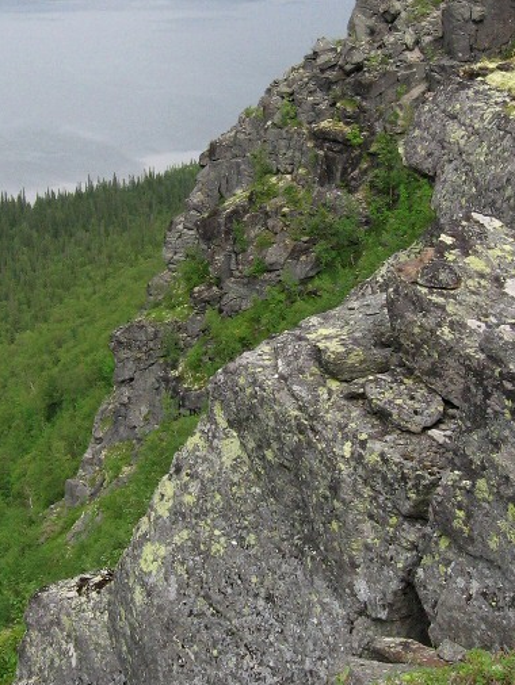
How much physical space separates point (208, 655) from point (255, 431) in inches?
143

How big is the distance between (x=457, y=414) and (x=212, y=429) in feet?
14.6

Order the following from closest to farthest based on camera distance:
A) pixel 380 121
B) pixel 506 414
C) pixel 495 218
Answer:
pixel 506 414, pixel 495 218, pixel 380 121

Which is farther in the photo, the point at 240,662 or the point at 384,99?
the point at 384,99

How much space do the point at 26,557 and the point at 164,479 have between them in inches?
1388

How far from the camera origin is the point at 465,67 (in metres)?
20.8

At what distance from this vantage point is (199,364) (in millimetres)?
45694

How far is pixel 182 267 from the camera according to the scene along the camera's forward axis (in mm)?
51509

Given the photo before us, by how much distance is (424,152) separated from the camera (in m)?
19.6

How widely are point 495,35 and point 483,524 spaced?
97.7 feet

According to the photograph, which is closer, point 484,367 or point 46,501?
point 484,367

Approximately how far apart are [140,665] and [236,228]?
32.8m

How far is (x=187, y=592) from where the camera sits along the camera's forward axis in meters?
14.7

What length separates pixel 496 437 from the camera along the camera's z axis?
12.3 m

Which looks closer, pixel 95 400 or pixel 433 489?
pixel 433 489

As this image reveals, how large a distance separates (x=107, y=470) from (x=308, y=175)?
20287mm

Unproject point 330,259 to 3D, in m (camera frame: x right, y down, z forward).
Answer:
(3.25, -3.76, 39.38)

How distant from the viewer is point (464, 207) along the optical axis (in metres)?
17.7

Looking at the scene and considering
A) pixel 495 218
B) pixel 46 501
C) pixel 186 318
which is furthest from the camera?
pixel 46 501

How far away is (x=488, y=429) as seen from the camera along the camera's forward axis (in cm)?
1241

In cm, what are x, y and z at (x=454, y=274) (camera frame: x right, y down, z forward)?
(303, -106, 1359)

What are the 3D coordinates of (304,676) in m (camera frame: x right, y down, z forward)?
(0.68, 4.94, 13.26)

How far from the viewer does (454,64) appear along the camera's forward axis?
35.7m
